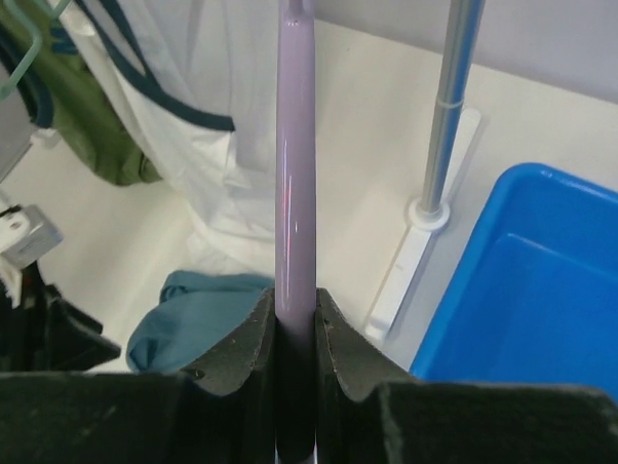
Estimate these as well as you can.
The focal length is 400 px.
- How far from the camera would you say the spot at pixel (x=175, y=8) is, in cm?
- 37.5cm
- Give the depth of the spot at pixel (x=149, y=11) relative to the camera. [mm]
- 348mm
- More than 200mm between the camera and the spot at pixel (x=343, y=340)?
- no
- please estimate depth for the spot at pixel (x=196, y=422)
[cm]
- 4.0cm
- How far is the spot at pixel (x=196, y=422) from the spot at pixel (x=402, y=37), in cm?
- 76.5cm
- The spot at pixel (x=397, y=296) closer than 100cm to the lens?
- yes
